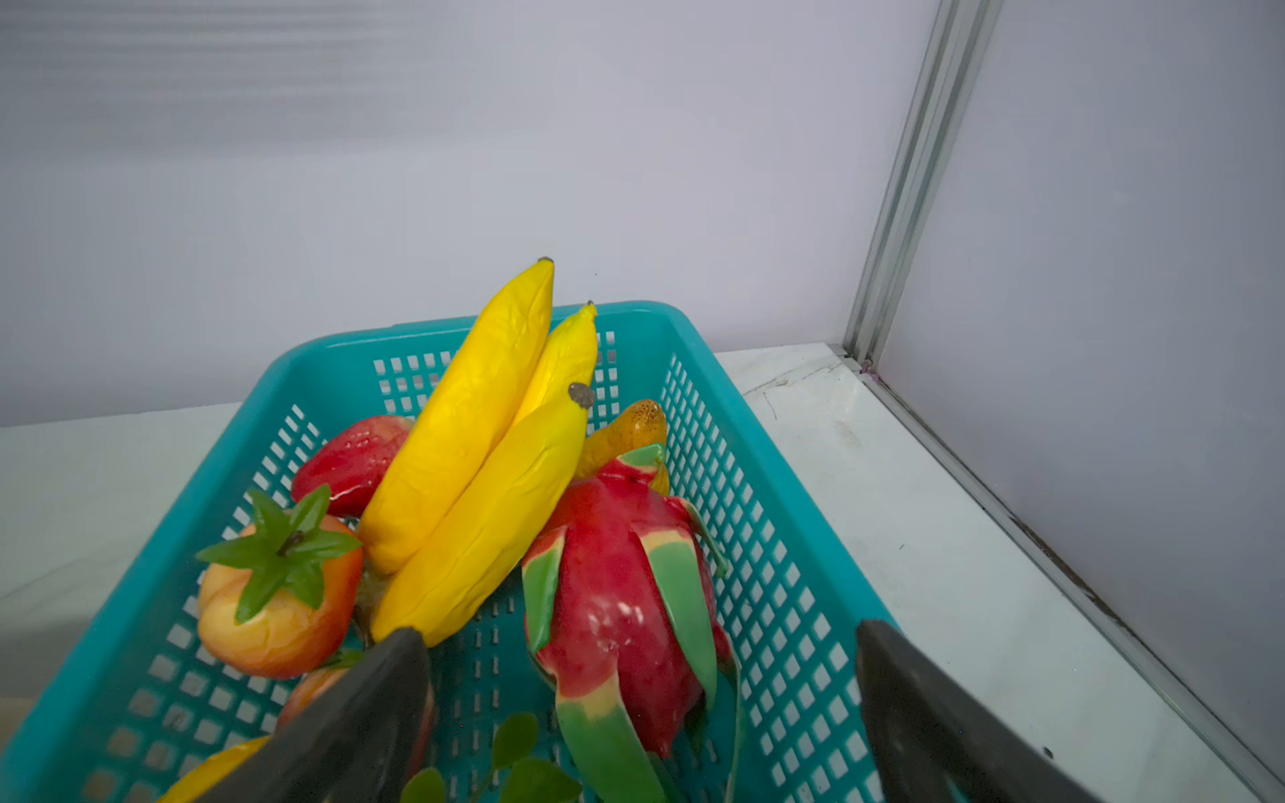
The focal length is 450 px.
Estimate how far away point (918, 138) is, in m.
0.401
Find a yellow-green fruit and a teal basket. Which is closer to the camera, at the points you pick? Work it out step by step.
Yellow-green fruit: pixel (466, 416), depth ≈ 19.9 cm
Teal basket: pixel (144, 706), depth ≈ 14.6 cm
Compare the depths: 14.6 < 19.9
Answer: teal basket
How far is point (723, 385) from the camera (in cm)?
25.5
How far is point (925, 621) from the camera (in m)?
0.258
